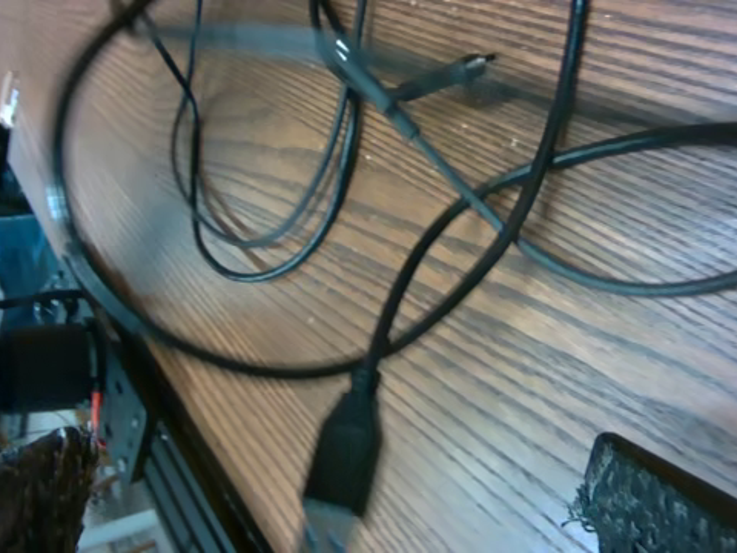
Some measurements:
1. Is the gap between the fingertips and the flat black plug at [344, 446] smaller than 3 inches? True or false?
False.
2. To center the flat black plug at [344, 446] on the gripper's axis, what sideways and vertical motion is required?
0.1 inches to the left, 3.8 inches down.
